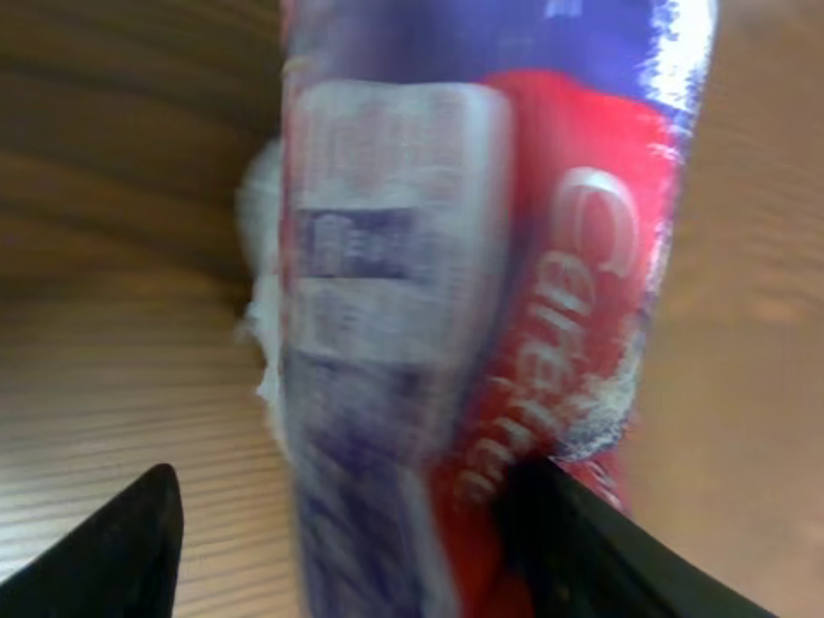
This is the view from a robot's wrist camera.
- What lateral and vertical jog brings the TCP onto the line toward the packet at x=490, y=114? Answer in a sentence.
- Slide 0.021 meters right and 0.064 meters up.
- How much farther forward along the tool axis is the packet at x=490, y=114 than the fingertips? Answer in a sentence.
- I'd say 0.007 meters.
